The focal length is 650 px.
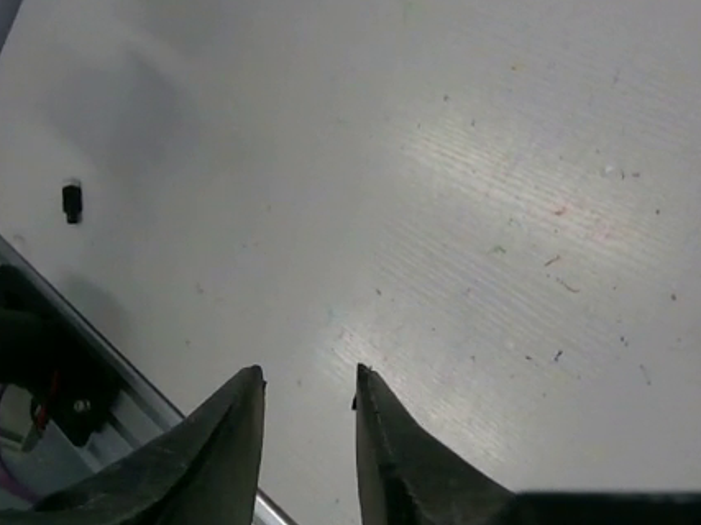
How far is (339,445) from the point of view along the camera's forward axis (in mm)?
404

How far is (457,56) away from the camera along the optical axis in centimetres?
40.9

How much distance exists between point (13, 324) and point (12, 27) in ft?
1.161

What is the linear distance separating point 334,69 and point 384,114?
0.056 metres

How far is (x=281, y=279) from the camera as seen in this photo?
44.6cm

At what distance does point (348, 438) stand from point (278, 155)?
20.5 cm

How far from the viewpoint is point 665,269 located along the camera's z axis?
0.330m

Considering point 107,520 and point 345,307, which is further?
point 345,307

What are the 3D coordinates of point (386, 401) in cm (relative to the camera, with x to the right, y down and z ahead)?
(0.7, 2.6, 12.2)

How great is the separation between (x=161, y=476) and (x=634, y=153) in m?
0.328

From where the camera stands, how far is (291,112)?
1.529 feet

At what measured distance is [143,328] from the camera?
505 millimetres

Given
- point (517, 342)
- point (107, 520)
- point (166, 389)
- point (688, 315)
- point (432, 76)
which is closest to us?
point (107, 520)

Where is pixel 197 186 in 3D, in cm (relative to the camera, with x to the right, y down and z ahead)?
(-11.8, -5.9, 50.0)

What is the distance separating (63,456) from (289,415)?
23.5cm

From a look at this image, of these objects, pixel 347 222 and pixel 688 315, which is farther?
pixel 347 222

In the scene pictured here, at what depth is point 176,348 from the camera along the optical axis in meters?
0.484

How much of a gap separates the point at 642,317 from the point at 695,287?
0.092ft

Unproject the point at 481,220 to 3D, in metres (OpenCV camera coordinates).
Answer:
(0.077, -0.024, 0.382)

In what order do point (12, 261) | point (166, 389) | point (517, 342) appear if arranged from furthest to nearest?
1. point (12, 261)
2. point (166, 389)
3. point (517, 342)

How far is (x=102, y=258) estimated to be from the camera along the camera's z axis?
543 mm

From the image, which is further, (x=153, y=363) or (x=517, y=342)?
(x=153, y=363)

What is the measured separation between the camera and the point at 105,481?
82mm
